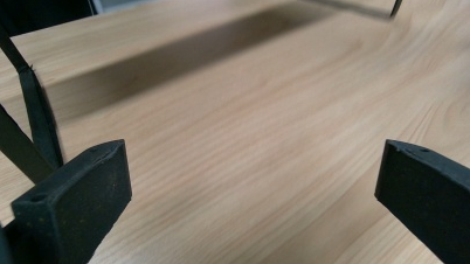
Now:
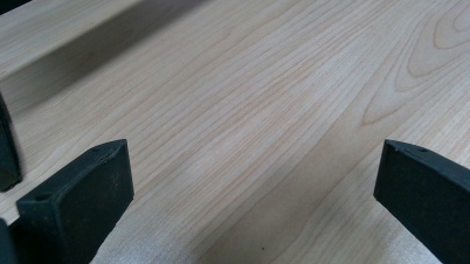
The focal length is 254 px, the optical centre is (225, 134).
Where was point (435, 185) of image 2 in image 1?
on the gripper
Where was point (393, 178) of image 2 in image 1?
on the gripper
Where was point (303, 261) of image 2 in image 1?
out of view
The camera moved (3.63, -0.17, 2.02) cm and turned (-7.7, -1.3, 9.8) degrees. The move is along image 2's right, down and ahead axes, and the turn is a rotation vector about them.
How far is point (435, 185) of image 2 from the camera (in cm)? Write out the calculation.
Same point in image 1: it moves with the camera, so can't triangulate
Depth ~ 6.9 cm
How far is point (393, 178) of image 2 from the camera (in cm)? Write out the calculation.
Same point in image 1: it moves with the camera, so can't triangulate
Depth ~ 8.3 cm
